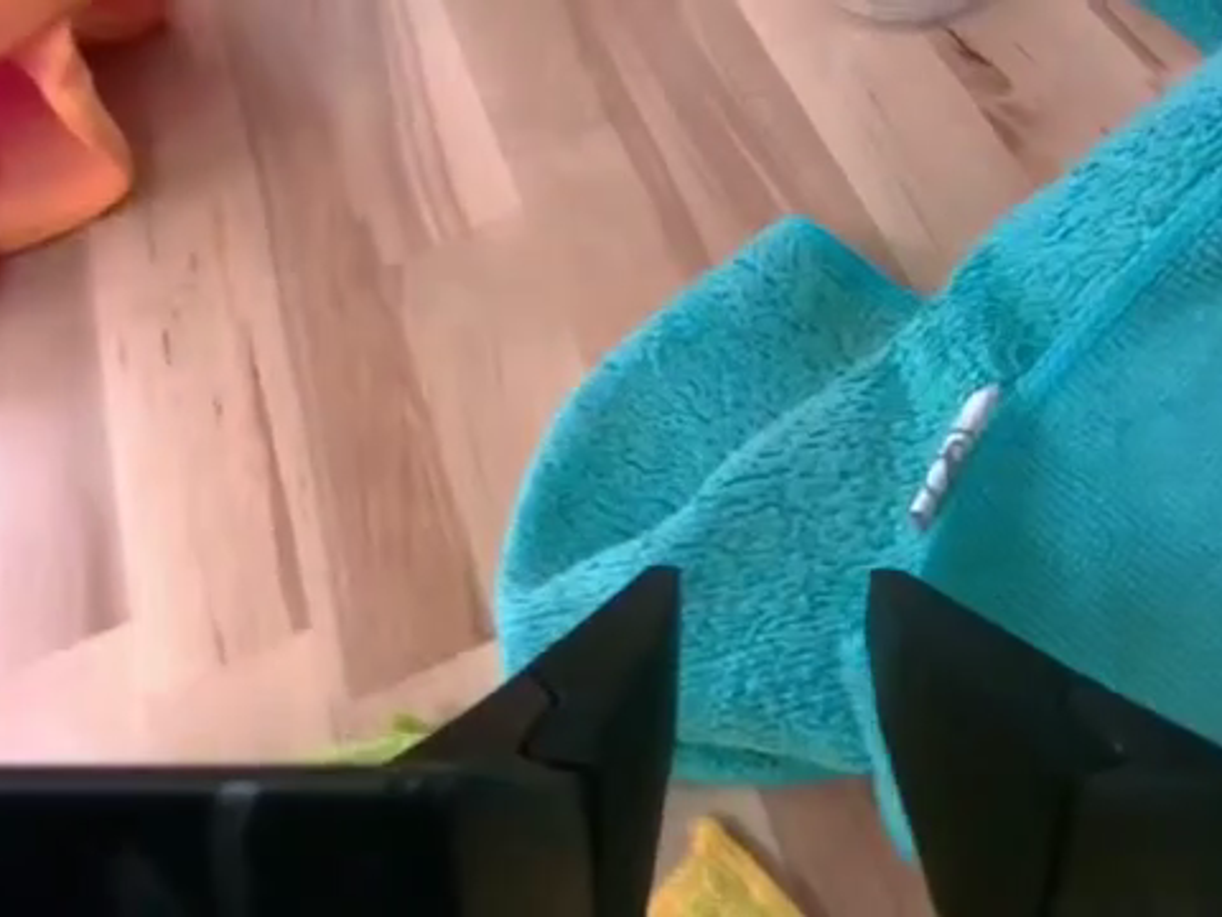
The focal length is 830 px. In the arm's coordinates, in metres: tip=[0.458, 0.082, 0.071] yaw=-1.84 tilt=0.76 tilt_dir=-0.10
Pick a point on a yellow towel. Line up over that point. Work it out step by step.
Yellow towel: pixel (734, 877)
Spot straight below the gripper: (810, 669)
Gap right in the picture ≈ -0.020 m
Gap up in the picture ≈ -0.038 m
Picture right, in the arm's axes = (cos(yaw), sin(yaw)) = (cos(-1.84), sin(-1.84)) = (-0.266, -0.964)
Picture up, in the arm's axes = (-sin(yaw), cos(yaw)) = (0.964, -0.266)
Move = gap right × picture right + gap up × picture up = -0.020 × (-0.266, -0.964) + (-0.038) × (0.964, -0.266) = (-0.031, 0.029) m
Target = tip + move = (0.458, 0.082) + (-0.031, 0.029) = (0.427, 0.111) m
Length of the move = √((-0.031)² + 0.029²) = 0.042 m
Lined up before the move (within 0.02 m)? 0.042 ≥ 0.02, so no
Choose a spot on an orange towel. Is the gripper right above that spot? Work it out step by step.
Orange towel: pixel (8, 143)
Spot straight below the gripper: (810, 669)
Gap right in the picture ≈ -0.241 m
Gap up in the picture ≈ 0.167 m
Picture right, in the arm's axes = (cos(yaw), sin(yaw)) = (cos(-1.84), sin(-1.84)) = (-0.266, -0.964)
Picture up, in the arm's axes = (-sin(yaw), cos(yaw)) = (0.964, -0.266)
Move = gap right × picture right + gap up × picture up = -0.241 × (-0.266, -0.964) + 0.167 × (0.964, -0.266) = (0.225, 0.188) m
Target = tip + move = (0.458, 0.082) + (0.225, 0.188) = (0.683, 0.270) m
Length of the move = √(0.225² + 0.188²) = 0.293 m
Lined up (within 0.02 m)? 0.293 ≥ 0.02, so no
